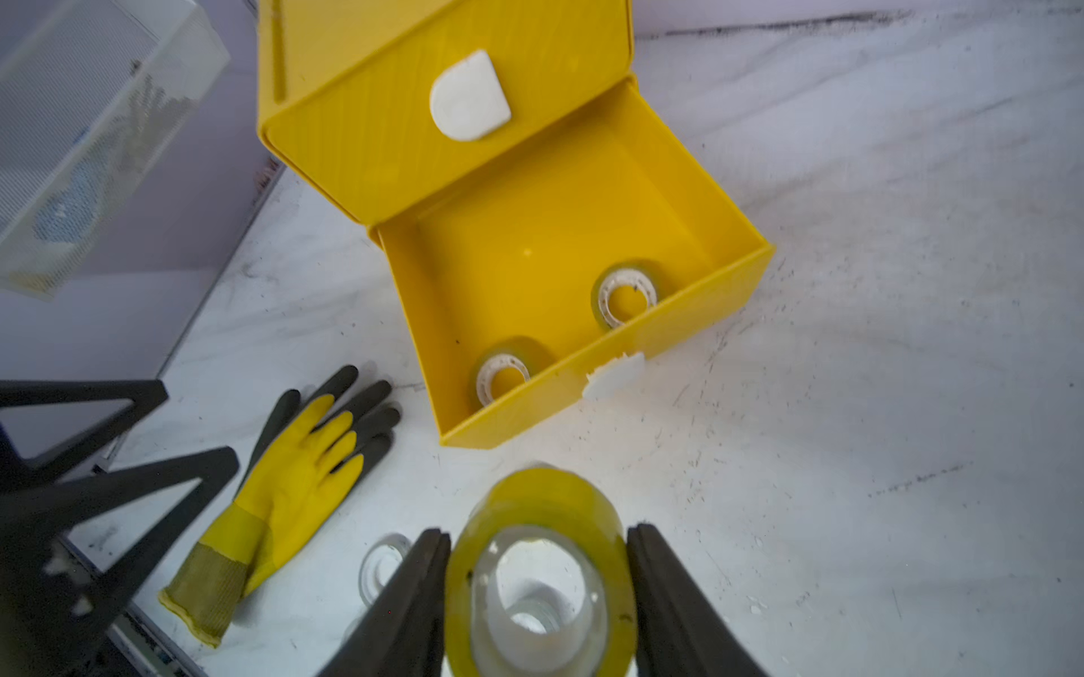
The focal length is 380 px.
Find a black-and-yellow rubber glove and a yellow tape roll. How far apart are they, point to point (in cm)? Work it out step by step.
Black-and-yellow rubber glove: at (302, 475), depth ≈ 34.3 cm
Yellow tape roll: at (543, 501), depth ≈ 8.1 cm
Difference across the image ≈ 23.0 cm
Depth difference = 34.3 − 8.1 = 26.2 cm
Straight-line distance = √(difference across the image² + depth difference²) = √(23.0² + 26.2²) = 34.9 cm
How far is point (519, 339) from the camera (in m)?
0.262
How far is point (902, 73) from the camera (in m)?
0.333
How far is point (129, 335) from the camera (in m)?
0.525
